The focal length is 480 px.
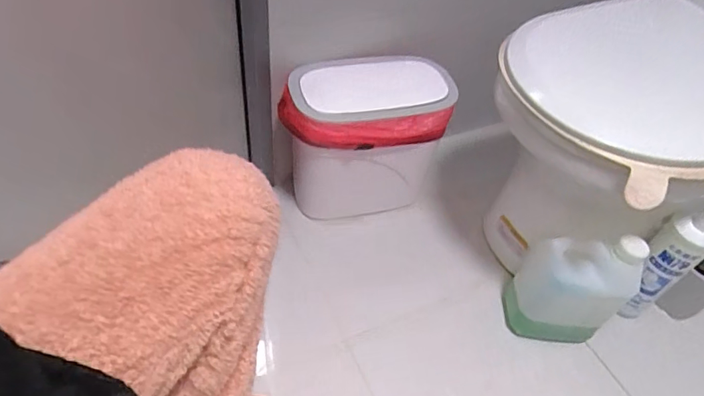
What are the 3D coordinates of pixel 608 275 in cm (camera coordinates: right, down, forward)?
(39.2, 11.8, 73.3)

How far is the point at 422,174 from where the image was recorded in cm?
95.7

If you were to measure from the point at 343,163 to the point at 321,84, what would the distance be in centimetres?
15.0

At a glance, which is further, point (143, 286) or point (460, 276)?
point (460, 276)

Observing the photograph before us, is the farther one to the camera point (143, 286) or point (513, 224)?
point (513, 224)

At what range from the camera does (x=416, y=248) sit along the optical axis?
965mm

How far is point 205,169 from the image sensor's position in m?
0.414

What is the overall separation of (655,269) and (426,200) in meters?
0.432

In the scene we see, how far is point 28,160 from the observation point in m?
0.889

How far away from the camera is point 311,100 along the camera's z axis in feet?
2.951

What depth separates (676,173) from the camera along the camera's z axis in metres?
0.568

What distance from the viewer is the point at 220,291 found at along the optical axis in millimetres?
403

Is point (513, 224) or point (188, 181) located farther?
point (513, 224)

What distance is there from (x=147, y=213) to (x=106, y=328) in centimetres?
9.4

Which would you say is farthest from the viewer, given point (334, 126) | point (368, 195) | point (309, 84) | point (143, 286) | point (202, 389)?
point (368, 195)

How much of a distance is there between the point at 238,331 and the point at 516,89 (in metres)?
0.546

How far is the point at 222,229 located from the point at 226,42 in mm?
407

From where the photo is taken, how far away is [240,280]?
421 millimetres

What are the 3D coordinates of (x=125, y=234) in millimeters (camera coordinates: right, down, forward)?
(-179, 29, 380)

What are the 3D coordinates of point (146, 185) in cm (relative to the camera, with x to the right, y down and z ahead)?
(-17.3, -1.1, 40.3)

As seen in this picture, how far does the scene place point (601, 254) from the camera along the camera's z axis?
0.719m

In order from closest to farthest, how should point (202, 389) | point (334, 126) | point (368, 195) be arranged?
1. point (202, 389)
2. point (334, 126)
3. point (368, 195)

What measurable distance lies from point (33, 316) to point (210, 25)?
45.9cm
